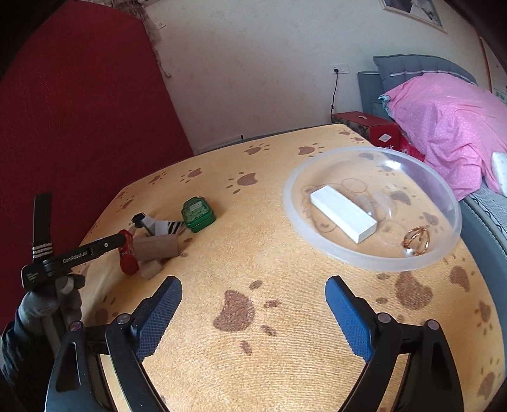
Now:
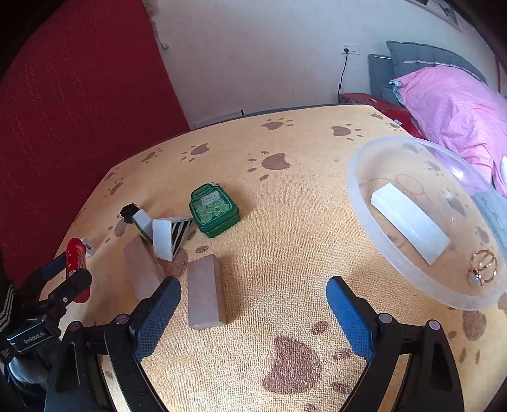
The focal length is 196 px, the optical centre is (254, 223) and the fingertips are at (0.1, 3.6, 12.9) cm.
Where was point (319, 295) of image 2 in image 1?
[258, 263]
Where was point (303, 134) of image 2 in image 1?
[274, 156]
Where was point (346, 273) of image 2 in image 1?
[281, 249]
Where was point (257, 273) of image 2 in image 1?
[220, 252]
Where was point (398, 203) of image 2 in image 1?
[332, 200]
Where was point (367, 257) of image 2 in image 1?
[299, 238]
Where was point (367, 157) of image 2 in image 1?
[316, 168]
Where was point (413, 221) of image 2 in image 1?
[343, 211]
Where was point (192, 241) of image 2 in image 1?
[182, 235]
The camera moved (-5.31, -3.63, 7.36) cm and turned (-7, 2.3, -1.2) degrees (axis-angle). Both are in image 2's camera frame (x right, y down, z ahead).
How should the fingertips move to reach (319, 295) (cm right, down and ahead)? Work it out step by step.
Match in image 1: (258, 263)
Lens distortion: too large to triangulate
Estimated depth ≈ 13.4 cm
Right of the camera ≈ 4.8 cm
Down from the camera ≈ 5.4 cm
Offset = (right, down, depth) - fingertips = (4.8, 5.4, 13.4) - (0.1, 3.6, 12.9) = (4.7, 1.8, 0.5) cm
Would the fingertips close on that exact spot? maybe
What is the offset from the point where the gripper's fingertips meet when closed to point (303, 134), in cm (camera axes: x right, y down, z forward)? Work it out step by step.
Match in image 1: (274, 156)
Lens distortion: too large to triangulate
Estimated depth ≈ 29.5 cm
Right of the camera ≈ 8.2 cm
Down from the camera ≈ -14.8 cm
Offset = (right, down, depth) - fingertips = (8.2, -14.8, 29.5) - (0.1, 3.6, 12.9) = (8.1, -18.4, 16.6) cm
Would the fingertips close on that exact spot? no
